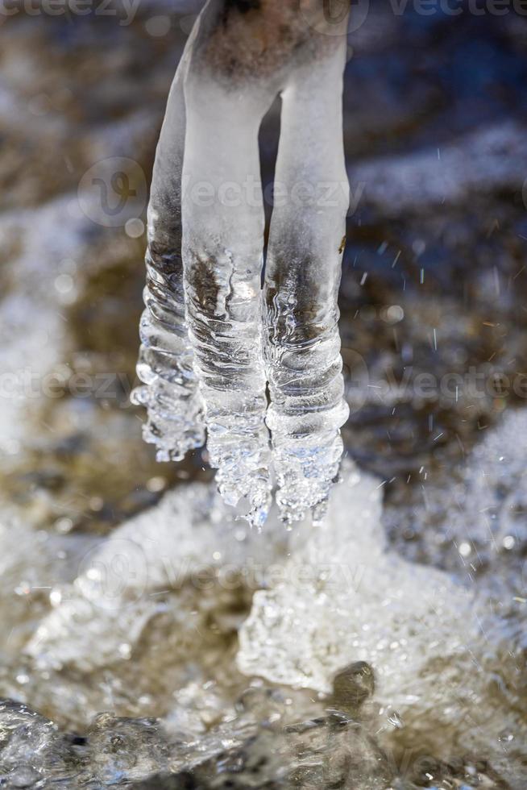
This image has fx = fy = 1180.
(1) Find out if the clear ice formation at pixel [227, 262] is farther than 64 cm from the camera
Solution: no
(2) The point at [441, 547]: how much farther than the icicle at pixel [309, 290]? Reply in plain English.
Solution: Around 19.8 cm deeper.
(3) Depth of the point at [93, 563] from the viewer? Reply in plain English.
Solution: 69.1 cm or so.
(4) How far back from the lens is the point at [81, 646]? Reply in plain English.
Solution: About 64.0 cm.
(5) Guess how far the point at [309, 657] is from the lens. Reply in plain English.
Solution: 61.4 cm from the camera.
